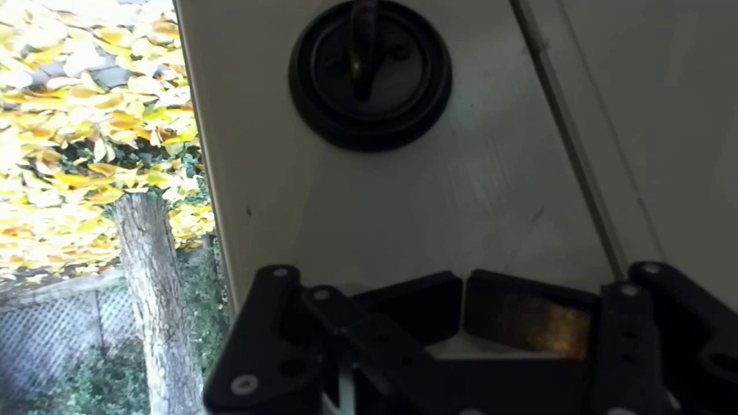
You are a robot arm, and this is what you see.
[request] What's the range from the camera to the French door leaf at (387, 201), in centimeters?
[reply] Roughly 14.5 centimeters.
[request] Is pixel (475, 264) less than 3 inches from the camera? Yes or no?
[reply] No.
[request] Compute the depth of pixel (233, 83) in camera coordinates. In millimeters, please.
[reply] It's 152 millimeters away.
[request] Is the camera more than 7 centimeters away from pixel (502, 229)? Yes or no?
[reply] Yes.
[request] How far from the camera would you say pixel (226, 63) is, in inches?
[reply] 6.1 inches or so.
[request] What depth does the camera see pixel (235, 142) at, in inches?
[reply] 5.8 inches or so.
